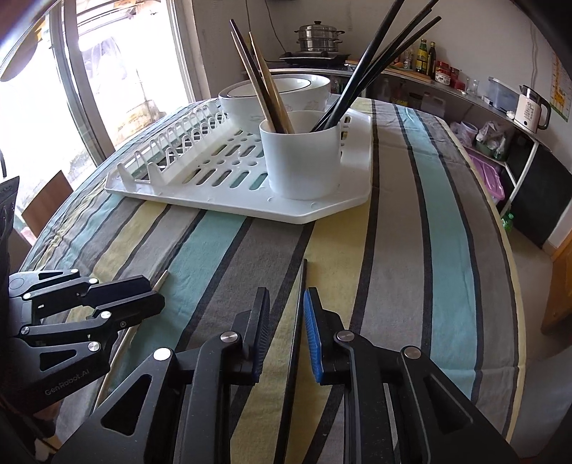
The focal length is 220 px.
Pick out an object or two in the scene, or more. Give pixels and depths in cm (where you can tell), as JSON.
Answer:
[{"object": "black chopstick", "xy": [299, 321]}, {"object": "white drying rack", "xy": [250, 203], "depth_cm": 18.4}, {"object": "white utensil cup", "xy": [300, 157], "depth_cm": 15.4}]

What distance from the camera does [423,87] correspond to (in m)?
0.89

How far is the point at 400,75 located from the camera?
69.4cm

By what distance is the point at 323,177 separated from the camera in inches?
6.68

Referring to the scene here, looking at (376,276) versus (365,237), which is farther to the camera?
(365,237)

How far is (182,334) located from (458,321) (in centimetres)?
19.5

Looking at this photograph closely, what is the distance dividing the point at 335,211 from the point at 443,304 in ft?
0.36

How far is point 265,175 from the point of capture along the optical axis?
0.730ft

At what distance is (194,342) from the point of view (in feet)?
0.41

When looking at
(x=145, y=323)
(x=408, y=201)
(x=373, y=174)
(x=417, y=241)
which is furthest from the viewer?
(x=373, y=174)

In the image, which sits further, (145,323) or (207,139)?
(207,139)

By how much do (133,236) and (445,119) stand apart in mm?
1592

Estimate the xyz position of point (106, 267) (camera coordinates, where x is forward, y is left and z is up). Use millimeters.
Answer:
(171, 184, -29)

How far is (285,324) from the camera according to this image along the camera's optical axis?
0.13 metres

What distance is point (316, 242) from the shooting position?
17.0 cm

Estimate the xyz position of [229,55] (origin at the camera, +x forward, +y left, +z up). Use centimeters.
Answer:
(91.5, 31.8, 107.1)

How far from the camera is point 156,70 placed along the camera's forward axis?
6.117 feet

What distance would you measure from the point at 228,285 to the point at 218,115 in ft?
1.26
